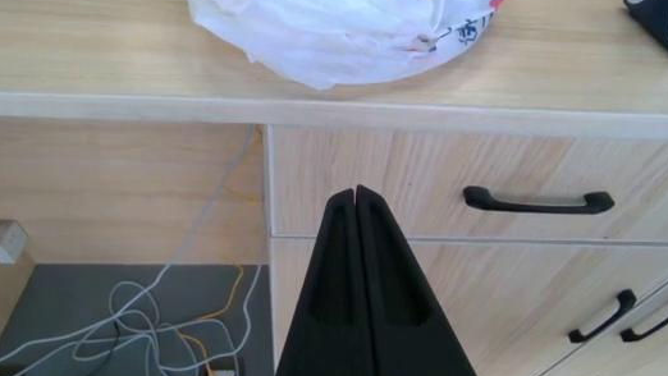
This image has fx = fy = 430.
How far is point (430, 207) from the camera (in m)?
0.359
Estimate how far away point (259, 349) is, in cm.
110.6
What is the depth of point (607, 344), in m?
0.584
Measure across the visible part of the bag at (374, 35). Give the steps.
True size ≈ 18.9 cm
Opposite edges: (215, 35), (480, 35)
Size in the image = 480 - 215 = 265 px
